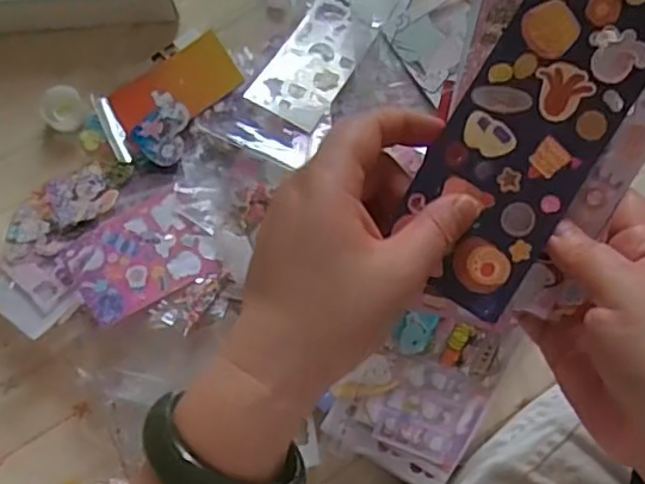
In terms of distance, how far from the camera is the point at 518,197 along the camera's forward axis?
0.30 metres

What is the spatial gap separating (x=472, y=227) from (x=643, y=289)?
7.4cm

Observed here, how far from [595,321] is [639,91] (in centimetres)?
10.9

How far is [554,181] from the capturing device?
0.30m

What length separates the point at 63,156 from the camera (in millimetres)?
478

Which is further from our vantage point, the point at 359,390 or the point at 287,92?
the point at 287,92

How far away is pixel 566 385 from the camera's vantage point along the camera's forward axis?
1.010 feet

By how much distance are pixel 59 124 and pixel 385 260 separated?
317 mm

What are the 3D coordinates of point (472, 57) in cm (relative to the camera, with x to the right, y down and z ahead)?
(6.9, -8.4, 30.8)

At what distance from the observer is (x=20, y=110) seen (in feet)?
1.61

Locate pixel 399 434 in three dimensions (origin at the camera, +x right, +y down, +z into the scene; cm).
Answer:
(4.8, 12.0, 42.1)

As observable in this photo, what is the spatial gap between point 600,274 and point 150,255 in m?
0.27

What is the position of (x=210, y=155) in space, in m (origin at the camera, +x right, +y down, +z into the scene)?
(-0.076, -0.059, 0.459)

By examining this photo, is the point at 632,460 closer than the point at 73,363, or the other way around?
the point at 632,460

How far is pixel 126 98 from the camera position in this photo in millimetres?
484

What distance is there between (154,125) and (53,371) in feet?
0.58

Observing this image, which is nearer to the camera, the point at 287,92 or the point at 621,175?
the point at 621,175

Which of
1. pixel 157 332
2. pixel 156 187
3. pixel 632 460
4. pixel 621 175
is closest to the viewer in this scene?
pixel 632 460

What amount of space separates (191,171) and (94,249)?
3.20 inches

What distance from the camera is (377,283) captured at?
26.2 cm

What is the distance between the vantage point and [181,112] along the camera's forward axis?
47.1 cm

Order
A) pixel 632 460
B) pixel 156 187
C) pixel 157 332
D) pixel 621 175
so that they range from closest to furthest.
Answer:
pixel 632 460 → pixel 621 175 → pixel 157 332 → pixel 156 187

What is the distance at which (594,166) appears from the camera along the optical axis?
0.31 m
